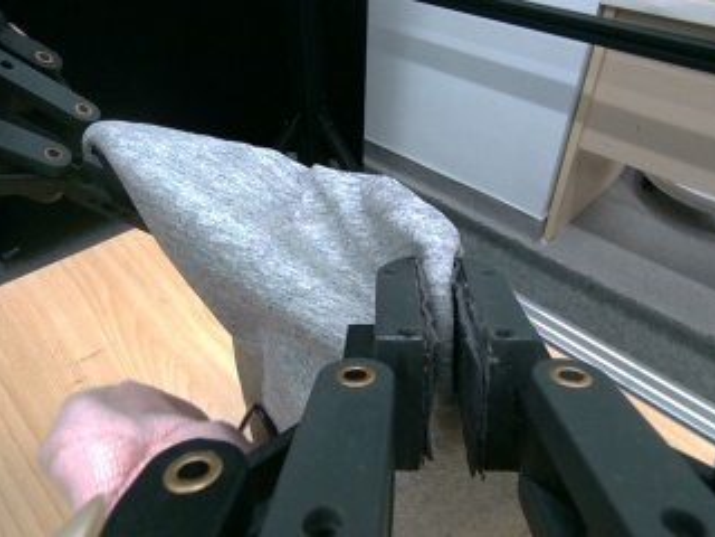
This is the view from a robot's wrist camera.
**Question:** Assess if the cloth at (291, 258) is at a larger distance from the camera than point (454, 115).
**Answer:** no

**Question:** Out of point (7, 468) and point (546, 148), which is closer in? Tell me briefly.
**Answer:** Closer: point (7, 468)

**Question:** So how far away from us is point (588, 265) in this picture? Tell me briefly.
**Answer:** It's about 4.5 feet away.

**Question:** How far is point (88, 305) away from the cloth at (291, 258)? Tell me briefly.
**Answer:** Roughly 1.4 feet.

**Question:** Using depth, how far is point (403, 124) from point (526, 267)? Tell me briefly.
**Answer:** Just about 2.2 feet.

